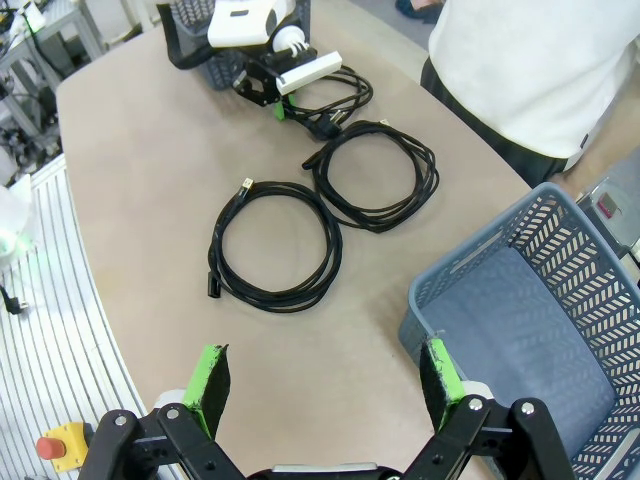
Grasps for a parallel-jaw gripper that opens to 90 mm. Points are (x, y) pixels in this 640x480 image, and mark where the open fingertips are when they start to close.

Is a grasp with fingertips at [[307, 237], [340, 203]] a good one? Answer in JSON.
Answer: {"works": false, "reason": "blocked"}

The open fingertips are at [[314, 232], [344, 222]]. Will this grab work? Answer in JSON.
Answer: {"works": true}

